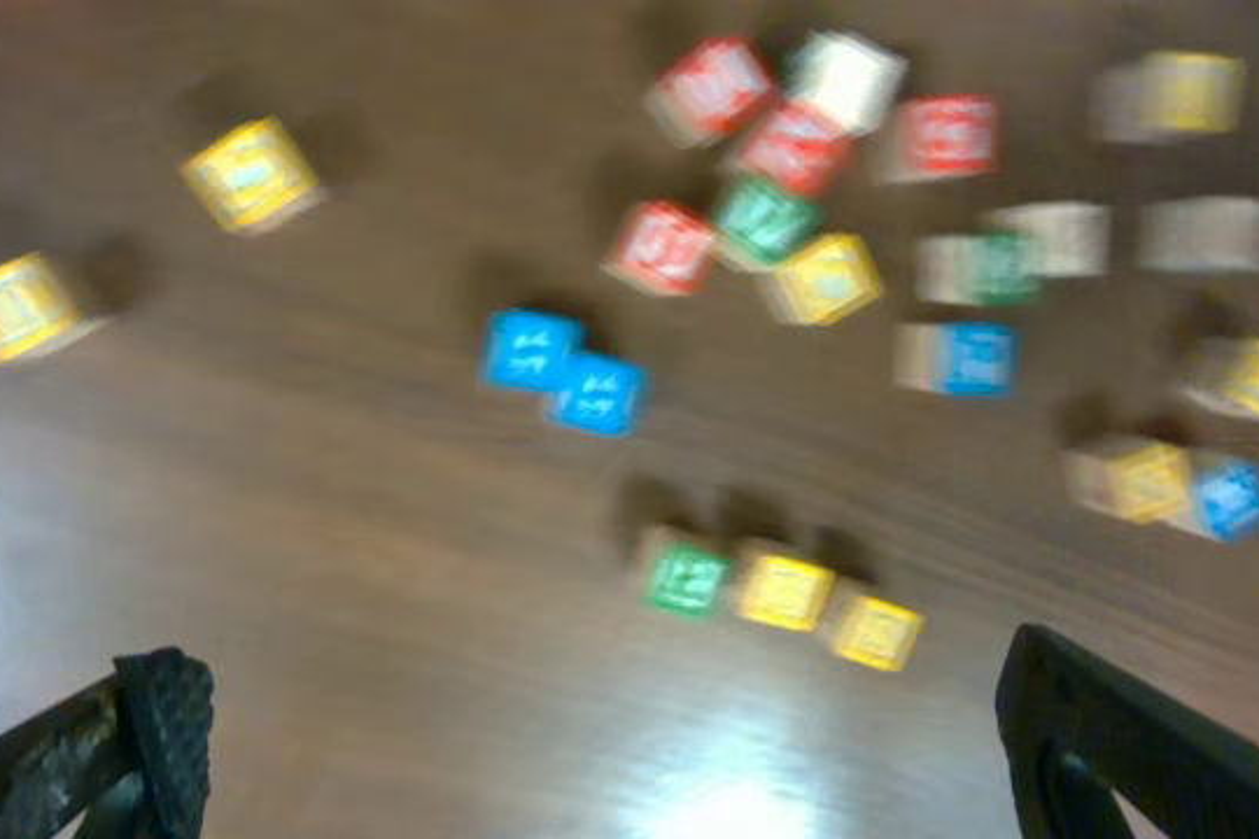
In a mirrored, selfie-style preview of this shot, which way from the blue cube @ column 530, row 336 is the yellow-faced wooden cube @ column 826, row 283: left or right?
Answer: left
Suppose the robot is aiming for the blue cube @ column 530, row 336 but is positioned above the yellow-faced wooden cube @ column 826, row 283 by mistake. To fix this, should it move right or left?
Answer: left
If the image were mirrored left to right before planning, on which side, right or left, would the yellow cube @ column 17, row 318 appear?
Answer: right
